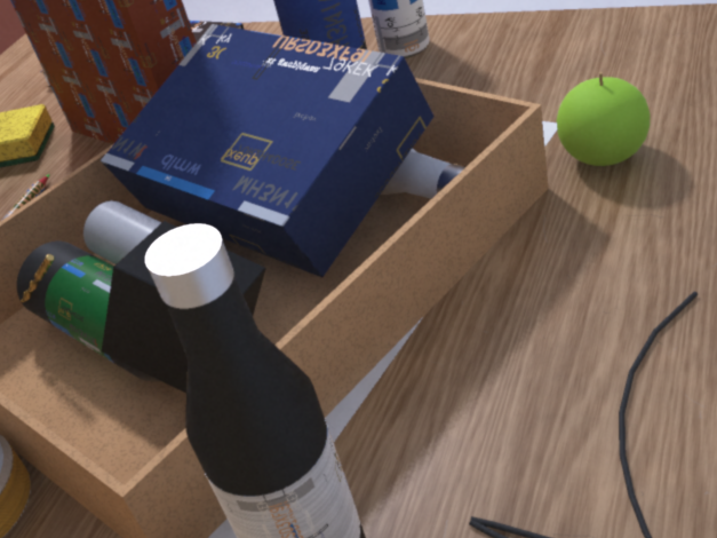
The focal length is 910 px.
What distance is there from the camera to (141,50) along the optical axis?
0.771 m

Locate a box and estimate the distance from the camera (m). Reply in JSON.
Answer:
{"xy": [273, 141], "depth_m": 0.642}

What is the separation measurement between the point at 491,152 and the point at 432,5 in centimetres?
221.8

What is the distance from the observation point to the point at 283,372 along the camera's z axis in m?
0.385

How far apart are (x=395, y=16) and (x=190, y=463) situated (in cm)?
54.4

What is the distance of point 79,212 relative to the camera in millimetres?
742

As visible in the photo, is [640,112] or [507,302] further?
[640,112]

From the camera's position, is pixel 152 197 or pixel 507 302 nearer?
pixel 507 302

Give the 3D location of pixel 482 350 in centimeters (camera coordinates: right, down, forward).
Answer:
(8.0, 5.3, 59.5)

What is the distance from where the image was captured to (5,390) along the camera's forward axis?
65.5 cm

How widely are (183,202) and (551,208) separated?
277 millimetres

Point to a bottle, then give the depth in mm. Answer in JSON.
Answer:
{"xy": [252, 411], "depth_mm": 375}

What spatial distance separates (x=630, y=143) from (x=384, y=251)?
0.763ft

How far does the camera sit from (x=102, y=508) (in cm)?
52.4

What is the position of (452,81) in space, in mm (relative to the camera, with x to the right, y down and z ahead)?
(89, -178, 868)

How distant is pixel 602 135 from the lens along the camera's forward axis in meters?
0.679

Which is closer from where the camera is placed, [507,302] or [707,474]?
[707,474]

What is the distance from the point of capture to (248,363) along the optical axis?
370 mm

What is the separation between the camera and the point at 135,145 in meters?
0.709
